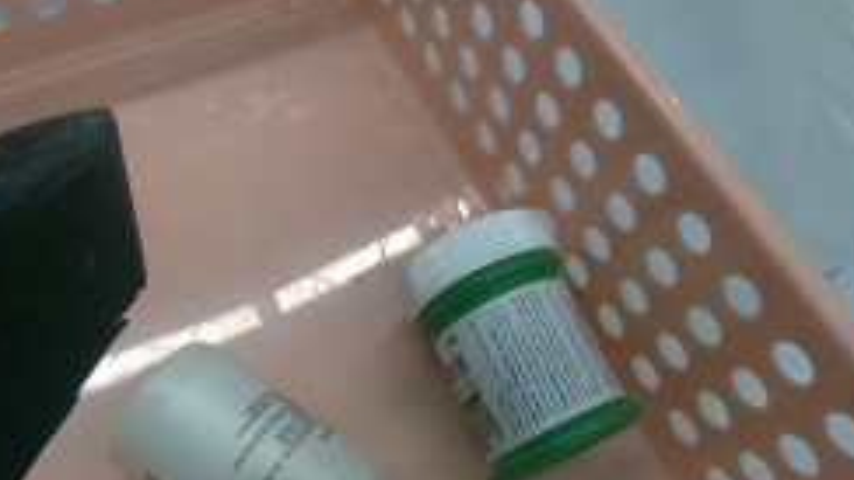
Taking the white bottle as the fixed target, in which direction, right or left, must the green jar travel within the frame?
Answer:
Left.
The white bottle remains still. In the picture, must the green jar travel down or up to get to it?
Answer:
Down.
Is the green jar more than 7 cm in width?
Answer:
No.
